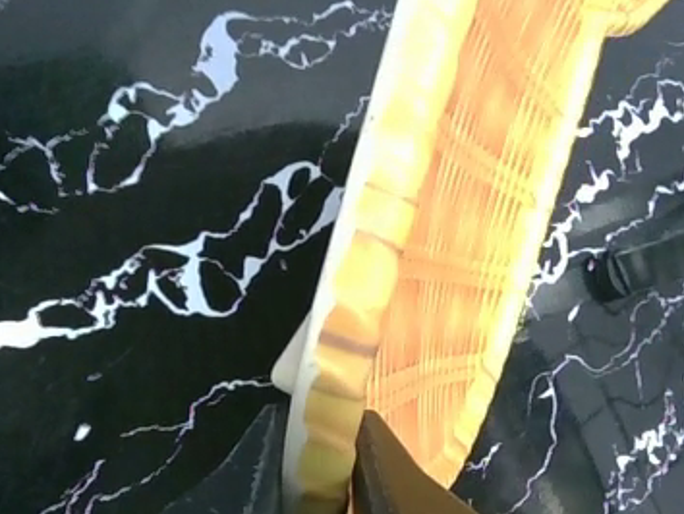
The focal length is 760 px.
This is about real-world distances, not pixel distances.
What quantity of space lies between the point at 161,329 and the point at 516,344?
0.490ft

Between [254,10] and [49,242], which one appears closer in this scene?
[49,242]

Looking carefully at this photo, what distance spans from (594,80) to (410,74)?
0.30 meters

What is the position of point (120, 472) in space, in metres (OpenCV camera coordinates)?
(-0.060, 0.058, 0.198)

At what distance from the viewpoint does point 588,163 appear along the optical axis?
0.36m

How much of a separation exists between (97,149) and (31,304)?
0.165 feet

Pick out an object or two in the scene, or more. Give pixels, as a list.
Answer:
- tan plate (476, 184)

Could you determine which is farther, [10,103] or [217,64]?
[217,64]

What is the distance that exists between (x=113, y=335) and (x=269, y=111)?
0.10m

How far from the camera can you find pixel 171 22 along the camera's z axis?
0.25m

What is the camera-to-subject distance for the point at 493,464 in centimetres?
27.7

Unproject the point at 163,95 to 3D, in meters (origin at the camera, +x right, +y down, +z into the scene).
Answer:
(-0.055, -0.049, 0.238)

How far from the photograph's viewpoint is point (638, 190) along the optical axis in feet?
1.25

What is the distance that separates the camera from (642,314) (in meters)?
0.36

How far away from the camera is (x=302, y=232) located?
255 millimetres

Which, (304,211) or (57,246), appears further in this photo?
(304,211)

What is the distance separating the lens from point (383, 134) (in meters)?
0.11

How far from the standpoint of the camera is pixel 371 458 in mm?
113
